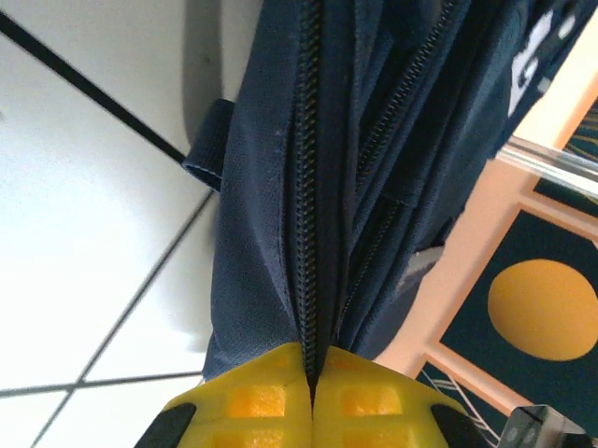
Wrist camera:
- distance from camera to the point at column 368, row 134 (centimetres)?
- around 11.2 centimetres
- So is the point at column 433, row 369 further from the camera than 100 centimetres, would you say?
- no
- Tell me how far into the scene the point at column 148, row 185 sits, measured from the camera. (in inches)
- around 5.2 inches
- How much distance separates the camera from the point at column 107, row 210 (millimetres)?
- around 125 millimetres
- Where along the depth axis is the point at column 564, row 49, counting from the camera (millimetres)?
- around 273 millimetres
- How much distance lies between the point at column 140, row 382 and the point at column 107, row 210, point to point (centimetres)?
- around 11.3 centimetres
